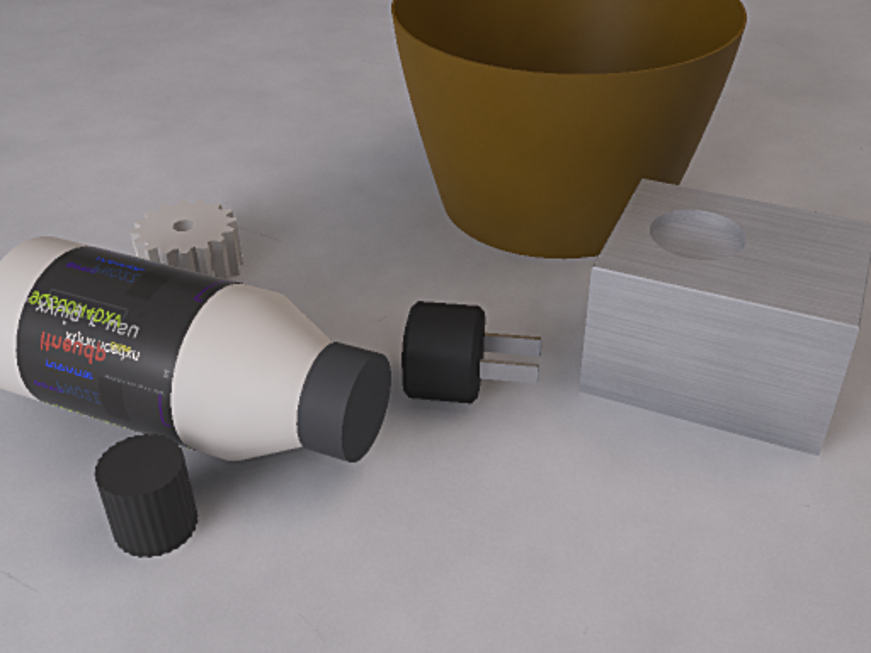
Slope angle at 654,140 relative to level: 78°
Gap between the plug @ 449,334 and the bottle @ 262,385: 1.2 centimetres
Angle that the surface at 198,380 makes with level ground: 56°
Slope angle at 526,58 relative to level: 76°
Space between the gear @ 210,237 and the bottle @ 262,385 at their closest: 2.5 centimetres
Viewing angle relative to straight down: 52°
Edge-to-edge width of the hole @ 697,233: 2.8 centimetres
